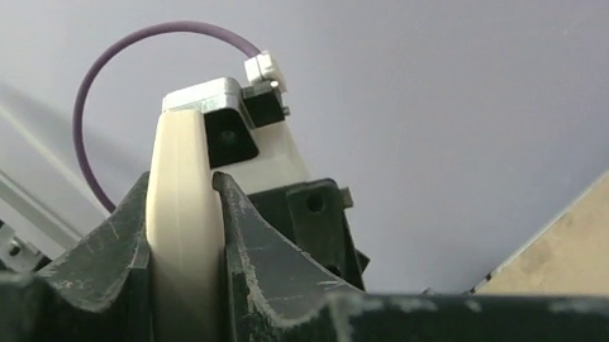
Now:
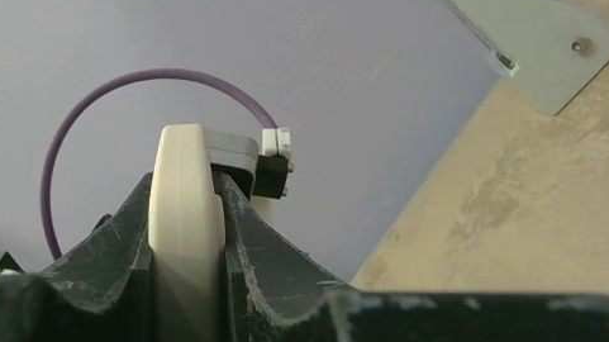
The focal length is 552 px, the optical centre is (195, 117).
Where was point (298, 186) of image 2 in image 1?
[455, 150]
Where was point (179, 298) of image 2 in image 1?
moved
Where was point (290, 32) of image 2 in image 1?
out of view
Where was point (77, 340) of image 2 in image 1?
on the gripper
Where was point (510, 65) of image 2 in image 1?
out of view
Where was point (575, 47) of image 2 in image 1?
out of view
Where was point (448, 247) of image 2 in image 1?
out of view
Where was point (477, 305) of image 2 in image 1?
on the gripper
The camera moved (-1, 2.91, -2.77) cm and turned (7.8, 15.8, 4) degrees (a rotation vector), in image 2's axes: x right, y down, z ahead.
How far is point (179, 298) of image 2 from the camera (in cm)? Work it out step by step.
Same point in image 1: it moved, so can't triangulate
Estimated depth ≈ 9.7 cm
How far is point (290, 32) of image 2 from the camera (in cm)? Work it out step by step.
Same point in image 1: out of view, so can't triangulate
Estimated depth ≈ 80.3 cm
